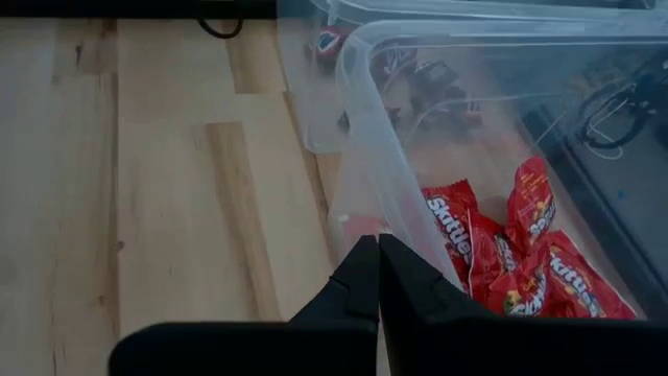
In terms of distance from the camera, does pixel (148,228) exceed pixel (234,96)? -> nope
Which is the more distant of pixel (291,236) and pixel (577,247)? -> pixel (577,247)
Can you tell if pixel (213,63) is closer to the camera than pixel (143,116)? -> nope
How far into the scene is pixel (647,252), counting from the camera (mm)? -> 283
